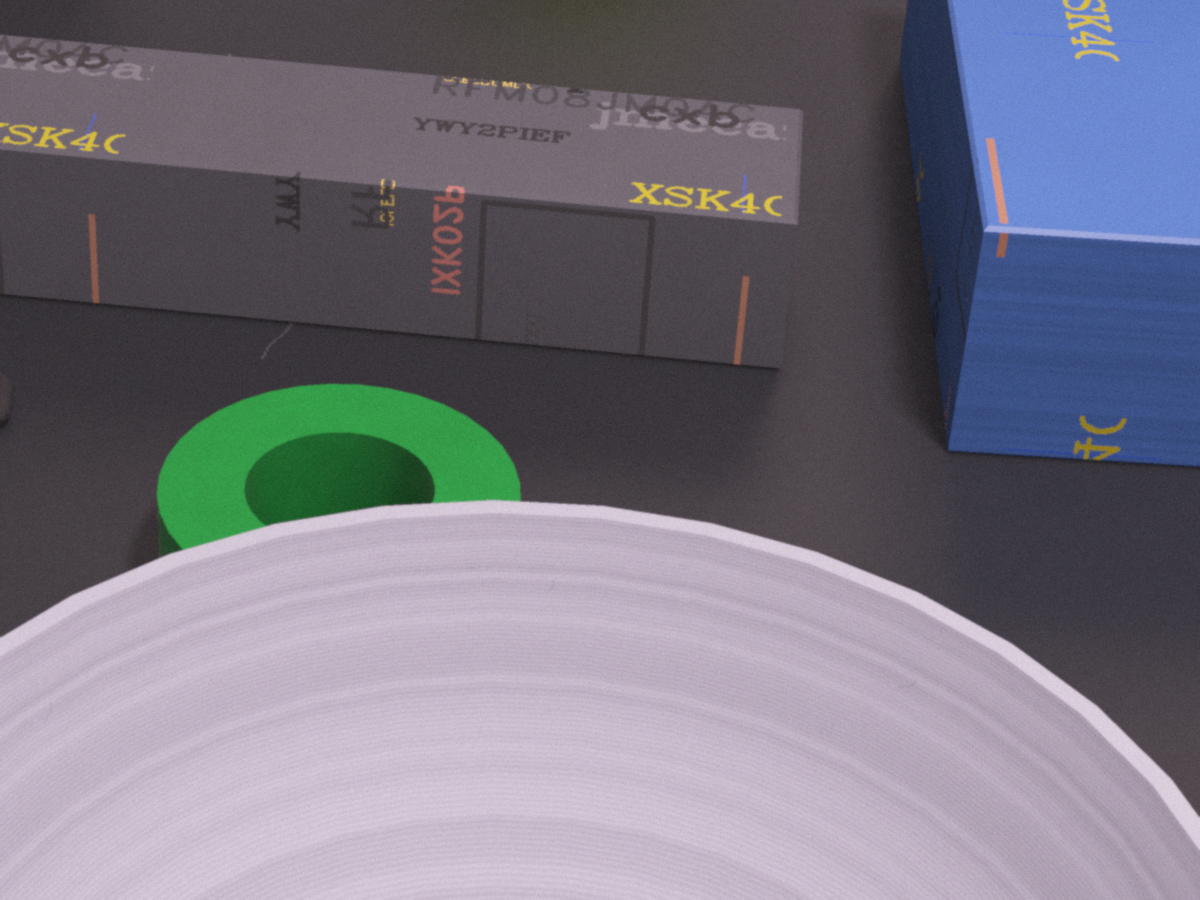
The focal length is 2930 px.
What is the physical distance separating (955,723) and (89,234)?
0.218 metres

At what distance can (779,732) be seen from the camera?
16.92 inches

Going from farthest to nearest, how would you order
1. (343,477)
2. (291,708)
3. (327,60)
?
(327,60), (343,477), (291,708)

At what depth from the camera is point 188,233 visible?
0.554 m

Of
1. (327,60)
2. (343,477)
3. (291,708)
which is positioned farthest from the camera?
(327,60)

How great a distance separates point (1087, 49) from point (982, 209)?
67 millimetres

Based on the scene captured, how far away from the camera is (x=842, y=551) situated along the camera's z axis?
51.8 centimetres

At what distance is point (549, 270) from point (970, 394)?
83 mm

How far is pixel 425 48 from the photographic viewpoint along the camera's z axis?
65.6 centimetres

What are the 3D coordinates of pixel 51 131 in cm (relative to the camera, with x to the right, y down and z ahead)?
(-10.3, -6.0, 55.1)

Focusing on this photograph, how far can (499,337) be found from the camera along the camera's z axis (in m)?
0.562

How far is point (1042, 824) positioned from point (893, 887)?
1.00 inches

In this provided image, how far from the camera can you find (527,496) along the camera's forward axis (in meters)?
0.525

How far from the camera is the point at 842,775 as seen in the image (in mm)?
425

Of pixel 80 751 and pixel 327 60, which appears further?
pixel 327 60

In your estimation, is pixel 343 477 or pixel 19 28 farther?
pixel 19 28

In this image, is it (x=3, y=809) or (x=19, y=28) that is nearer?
(x=3, y=809)

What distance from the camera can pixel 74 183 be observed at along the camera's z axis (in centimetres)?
54.9

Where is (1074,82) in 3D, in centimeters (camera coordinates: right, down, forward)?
(9.1, -7.0, 55.9)

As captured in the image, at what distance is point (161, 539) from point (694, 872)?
114 mm

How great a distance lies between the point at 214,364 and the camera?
55.2cm

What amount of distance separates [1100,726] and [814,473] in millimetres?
142

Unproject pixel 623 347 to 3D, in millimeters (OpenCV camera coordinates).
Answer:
(5, -20, 561)
